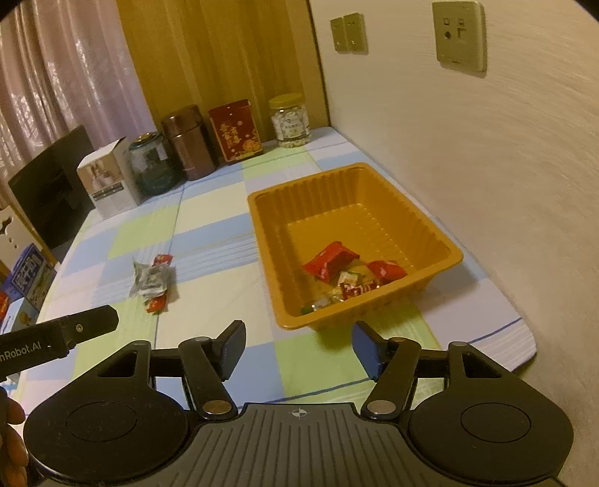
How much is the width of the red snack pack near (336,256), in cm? Approximately 3.4 cm
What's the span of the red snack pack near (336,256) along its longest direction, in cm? Approximately 5.5 cm
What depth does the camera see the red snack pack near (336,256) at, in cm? Approximately 35.5 cm
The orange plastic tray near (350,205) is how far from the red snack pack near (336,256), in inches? Approximately 6.3 in
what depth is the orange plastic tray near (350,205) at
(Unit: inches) Approximately 18.9 in
